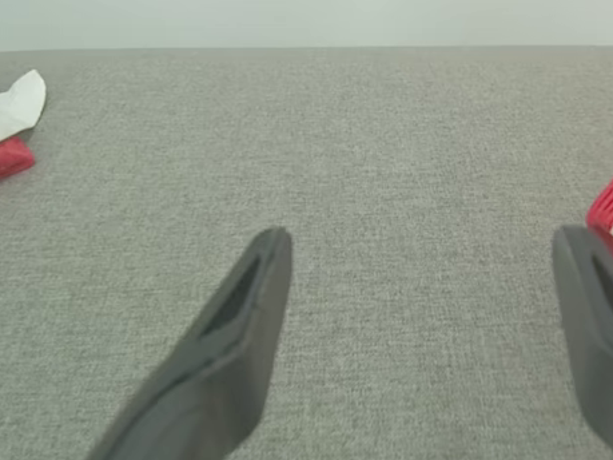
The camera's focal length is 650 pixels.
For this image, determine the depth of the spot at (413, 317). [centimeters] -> 22.1 cm.
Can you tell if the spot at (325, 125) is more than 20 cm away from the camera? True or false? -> True.
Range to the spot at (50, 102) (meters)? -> 0.388 m.
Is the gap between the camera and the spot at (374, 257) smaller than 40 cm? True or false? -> True.
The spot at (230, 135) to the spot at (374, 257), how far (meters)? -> 0.121 m.
